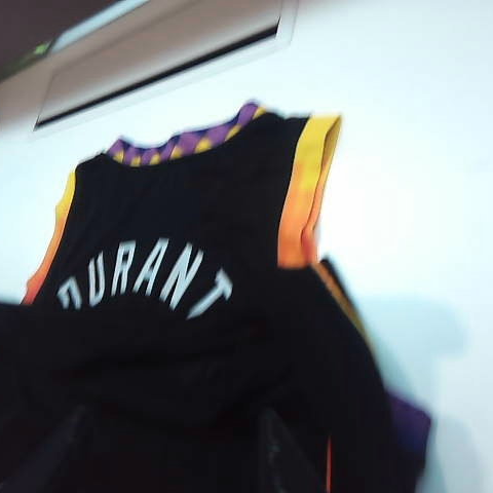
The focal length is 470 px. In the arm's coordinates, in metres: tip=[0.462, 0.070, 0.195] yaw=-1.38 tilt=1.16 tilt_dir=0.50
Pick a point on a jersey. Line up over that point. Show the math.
Jersey: at (186, 308)
Where the gripper would land: (403, 476)
Error right in the image ≈ -0.132 m
Error up in the image ≈ 0.107 m
Image right, in the arm's axes = (cos(yaw), sin(yaw)) = (cos(-1.38), sin(-1.38)) = (0.190, -0.982)
Image up, in the arm's axes = (-sin(yaw), cos(yaw)) = (0.982, 0.190)
Move = error right * image right + error up * image up = -0.132 * (0.190, -0.982) + 0.107 * (0.982, 0.190) = (0.080, 0.150) m
Target = tip + move = (0.462, 0.070) + (0.080, 0.150) = (0.542, 0.220) m
Distance to move = sqrt(0.080^2 + 0.150^2) = 0.170 m
Lined up before moving (within 0.02 m)? 0.170 >= 0.02, so no
